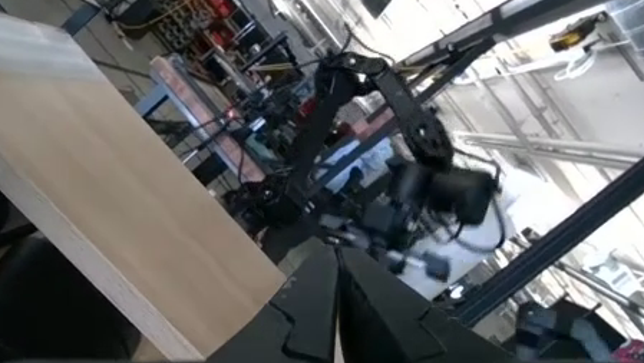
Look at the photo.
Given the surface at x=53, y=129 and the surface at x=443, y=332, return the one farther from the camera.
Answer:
the surface at x=53, y=129
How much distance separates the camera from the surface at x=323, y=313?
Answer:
0.071 m
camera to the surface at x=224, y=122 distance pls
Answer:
1.992 m
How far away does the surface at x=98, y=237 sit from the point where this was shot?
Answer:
0.156 m
